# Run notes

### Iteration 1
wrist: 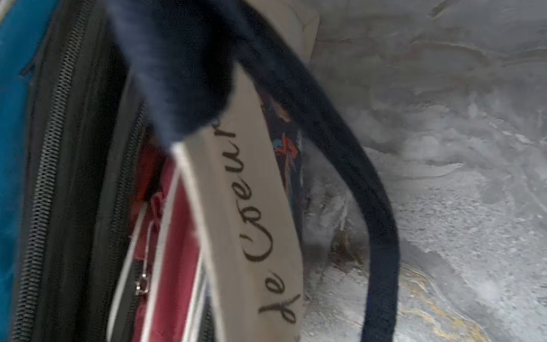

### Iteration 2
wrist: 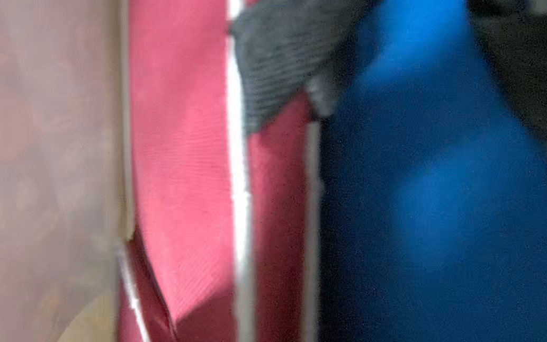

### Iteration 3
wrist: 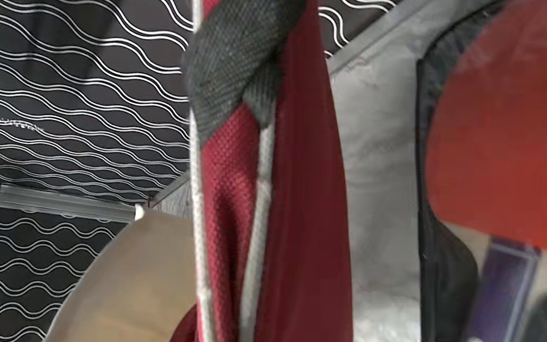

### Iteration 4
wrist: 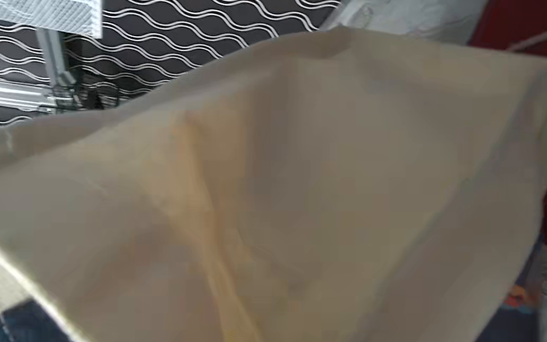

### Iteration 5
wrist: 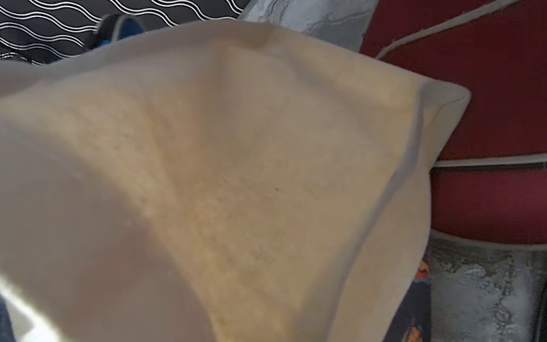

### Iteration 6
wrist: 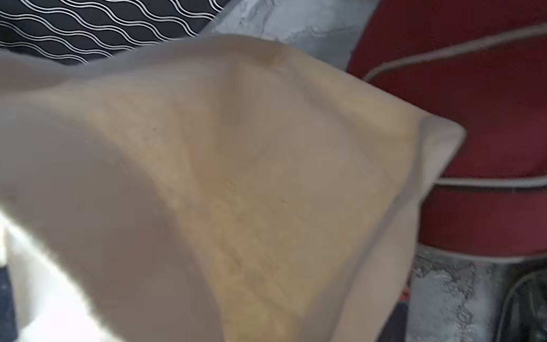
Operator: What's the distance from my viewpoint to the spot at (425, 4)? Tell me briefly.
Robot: The camera is 266 mm from the spot at (425, 4).
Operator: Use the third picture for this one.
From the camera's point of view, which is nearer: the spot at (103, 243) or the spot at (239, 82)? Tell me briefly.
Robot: Going with the spot at (239, 82).
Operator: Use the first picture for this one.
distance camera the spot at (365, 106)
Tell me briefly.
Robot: 280 mm, roughly.
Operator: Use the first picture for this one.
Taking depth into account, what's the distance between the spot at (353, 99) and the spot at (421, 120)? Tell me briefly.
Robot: Estimated: 51 mm.
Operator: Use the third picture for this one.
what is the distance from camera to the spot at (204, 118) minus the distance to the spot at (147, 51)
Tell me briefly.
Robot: Something like -339 mm.
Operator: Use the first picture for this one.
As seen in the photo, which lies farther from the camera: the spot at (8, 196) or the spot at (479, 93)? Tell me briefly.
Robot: the spot at (479, 93)
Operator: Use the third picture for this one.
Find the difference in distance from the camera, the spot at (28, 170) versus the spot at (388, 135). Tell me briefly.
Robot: Estimated 325 mm.
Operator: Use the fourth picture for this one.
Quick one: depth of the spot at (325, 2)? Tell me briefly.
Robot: Approximately 549 mm.
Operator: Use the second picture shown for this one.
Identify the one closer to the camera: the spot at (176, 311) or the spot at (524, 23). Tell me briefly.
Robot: Closer: the spot at (524, 23)
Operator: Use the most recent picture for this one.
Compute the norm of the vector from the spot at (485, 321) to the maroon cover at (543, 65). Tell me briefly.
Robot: approx 153 mm
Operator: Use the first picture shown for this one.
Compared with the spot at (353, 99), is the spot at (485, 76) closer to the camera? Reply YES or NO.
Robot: YES.
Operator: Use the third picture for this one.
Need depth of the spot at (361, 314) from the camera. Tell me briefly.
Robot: Roughly 309 mm.
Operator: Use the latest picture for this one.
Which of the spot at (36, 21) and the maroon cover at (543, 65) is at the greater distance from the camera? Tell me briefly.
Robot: The spot at (36, 21), it's more distant.
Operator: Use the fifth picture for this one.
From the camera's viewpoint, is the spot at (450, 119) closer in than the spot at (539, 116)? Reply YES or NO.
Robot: NO.
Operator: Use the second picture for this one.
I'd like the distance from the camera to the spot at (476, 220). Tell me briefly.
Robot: 85 mm or so.
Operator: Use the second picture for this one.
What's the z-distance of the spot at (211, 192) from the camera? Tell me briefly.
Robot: The camera is 97 mm from the spot at (211, 192).
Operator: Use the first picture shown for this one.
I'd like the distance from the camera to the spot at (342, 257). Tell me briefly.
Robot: Somewhere near 274 mm.
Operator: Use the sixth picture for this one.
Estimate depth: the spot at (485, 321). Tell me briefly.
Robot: Its depth is about 250 mm.
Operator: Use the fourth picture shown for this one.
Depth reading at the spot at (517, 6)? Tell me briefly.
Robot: Around 255 mm.
